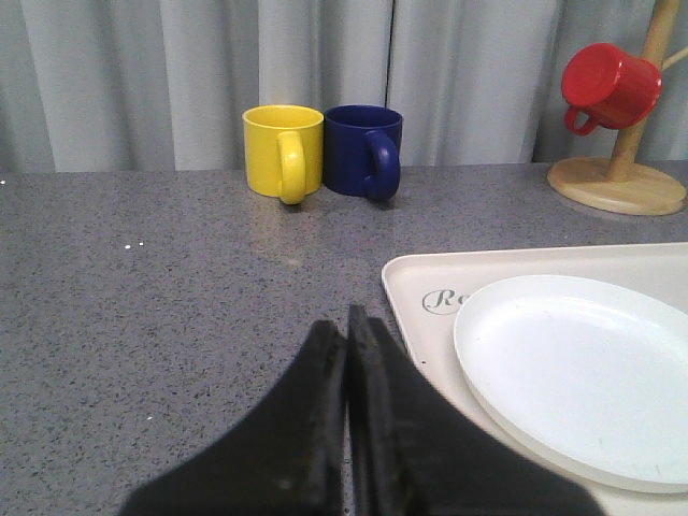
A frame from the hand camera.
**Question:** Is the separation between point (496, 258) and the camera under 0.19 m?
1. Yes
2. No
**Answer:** 2

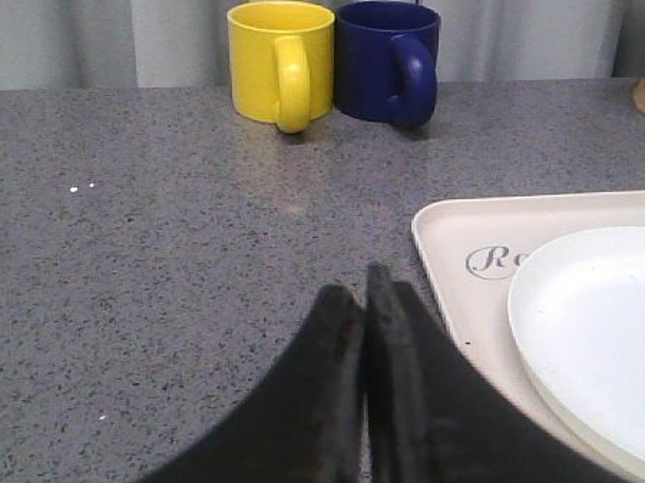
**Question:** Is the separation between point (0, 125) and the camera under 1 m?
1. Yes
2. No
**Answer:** 1

